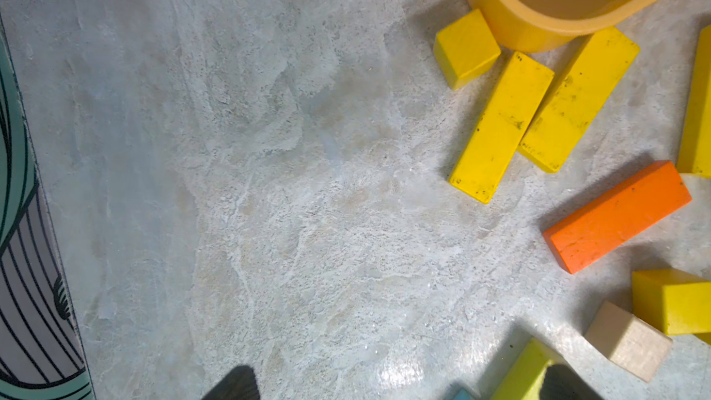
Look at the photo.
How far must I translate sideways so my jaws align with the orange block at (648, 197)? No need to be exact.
right 16 cm
